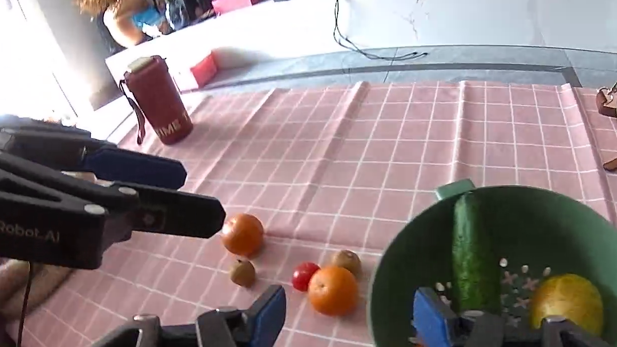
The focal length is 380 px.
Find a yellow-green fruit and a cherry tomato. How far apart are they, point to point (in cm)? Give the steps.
Yellow-green fruit: pixel (568, 302), depth ~ 21.8 cm
Cherry tomato: pixel (304, 275), depth ~ 33.5 cm
Gap across the image ~ 18.8 cm
Depth gap = 33.5 - 21.8 = 11.7 cm
Distance = sqrt(gap across the image**2 + depth gap**2) = sqrt(18.8**2 + 11.7**2) = 22.1 cm
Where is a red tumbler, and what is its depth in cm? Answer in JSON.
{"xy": [161, 103], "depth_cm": 57.2}
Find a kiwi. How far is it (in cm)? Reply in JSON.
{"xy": [348, 261], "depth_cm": 33.5}
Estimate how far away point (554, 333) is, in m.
0.075
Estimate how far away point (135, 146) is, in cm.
66.3
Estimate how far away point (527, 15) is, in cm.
135.6
